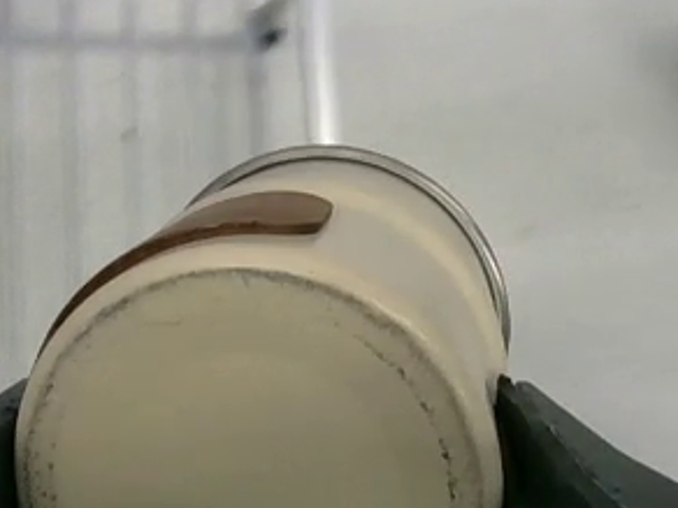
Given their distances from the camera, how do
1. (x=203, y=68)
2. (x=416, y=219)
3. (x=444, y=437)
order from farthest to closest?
(x=203, y=68) > (x=416, y=219) > (x=444, y=437)

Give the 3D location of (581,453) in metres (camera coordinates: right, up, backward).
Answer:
(0.029, -0.024, -0.107)

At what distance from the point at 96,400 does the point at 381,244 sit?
1.70 inches

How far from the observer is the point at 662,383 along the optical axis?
452mm

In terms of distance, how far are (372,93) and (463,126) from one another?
0.157 ft

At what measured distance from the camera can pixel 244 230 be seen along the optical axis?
0.116 m

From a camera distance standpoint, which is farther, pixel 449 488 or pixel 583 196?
pixel 583 196

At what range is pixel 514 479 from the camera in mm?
129

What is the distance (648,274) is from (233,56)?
0.233m

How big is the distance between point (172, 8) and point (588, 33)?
0.699 feet

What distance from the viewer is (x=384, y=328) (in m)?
0.106

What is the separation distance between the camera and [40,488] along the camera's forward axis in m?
0.116

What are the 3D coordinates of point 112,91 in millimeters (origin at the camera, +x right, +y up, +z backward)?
(-101, 72, -405)

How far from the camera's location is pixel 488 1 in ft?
1.519

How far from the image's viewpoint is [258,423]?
0.362ft

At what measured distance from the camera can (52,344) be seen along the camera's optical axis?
11.3 cm

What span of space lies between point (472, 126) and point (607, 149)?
0.074m

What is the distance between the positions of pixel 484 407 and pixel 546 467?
0.035 ft

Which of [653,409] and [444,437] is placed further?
[653,409]

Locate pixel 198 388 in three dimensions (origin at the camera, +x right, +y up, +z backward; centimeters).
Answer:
(-1.7, -1.7, -11.0)

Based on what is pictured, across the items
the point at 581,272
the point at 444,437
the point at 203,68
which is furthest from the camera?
the point at 581,272

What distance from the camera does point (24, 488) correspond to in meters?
0.121
